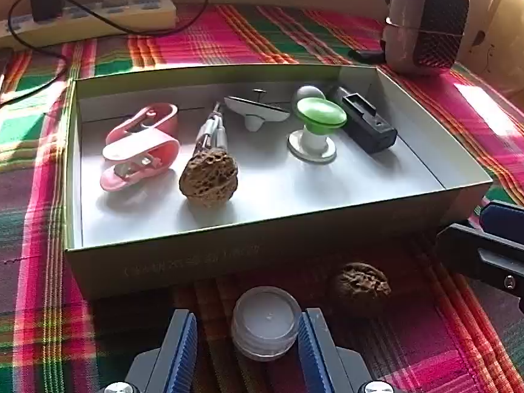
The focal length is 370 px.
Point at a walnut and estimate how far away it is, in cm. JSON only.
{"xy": [210, 177], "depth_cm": 18.3}
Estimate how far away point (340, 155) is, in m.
0.25
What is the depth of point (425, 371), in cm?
15.0
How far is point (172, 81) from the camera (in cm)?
24.2
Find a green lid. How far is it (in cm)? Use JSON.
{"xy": [322, 117], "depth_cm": 22.0}
